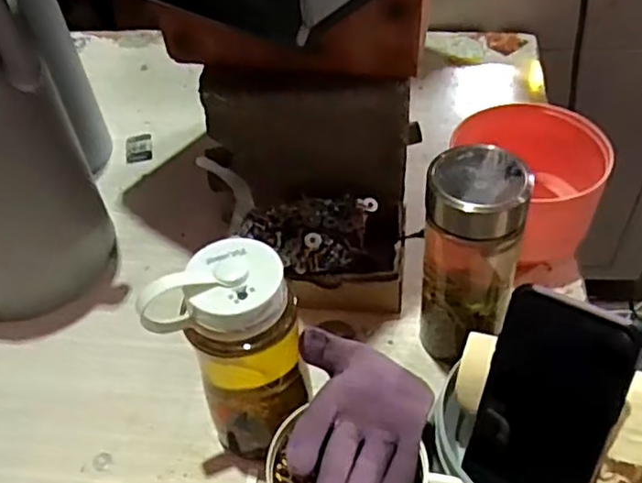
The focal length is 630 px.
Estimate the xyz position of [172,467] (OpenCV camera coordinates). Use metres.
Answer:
(-0.122, 0.185, 0.516)

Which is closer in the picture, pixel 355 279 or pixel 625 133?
pixel 355 279

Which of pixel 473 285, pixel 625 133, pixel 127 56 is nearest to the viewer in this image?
pixel 473 285

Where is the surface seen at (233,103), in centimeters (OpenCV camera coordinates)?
(-7.9, -12.5, 56.8)

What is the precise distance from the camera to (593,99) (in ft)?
3.332

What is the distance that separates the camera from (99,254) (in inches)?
25.91

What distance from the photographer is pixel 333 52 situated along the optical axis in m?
0.522

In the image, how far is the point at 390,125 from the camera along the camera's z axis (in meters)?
0.570

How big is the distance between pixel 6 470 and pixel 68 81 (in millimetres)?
418

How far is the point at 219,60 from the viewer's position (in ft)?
1.817

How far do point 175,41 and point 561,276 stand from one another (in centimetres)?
43.3

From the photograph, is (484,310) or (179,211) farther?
(179,211)

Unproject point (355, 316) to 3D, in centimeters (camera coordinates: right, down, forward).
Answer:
(3.4, 7.2, 60.7)

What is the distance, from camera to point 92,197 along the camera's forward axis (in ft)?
2.100

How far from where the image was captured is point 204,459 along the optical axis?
0.517m

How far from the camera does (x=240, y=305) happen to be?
0.394 m

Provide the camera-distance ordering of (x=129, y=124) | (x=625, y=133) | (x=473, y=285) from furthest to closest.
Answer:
(x=625, y=133)
(x=129, y=124)
(x=473, y=285)

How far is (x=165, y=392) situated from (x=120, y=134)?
398 mm

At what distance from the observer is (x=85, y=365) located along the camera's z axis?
591 millimetres

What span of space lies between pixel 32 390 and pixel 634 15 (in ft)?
3.043

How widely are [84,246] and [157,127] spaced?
244 mm

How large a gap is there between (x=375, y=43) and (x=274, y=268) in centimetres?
21.8

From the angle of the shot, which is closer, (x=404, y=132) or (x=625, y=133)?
(x=404, y=132)
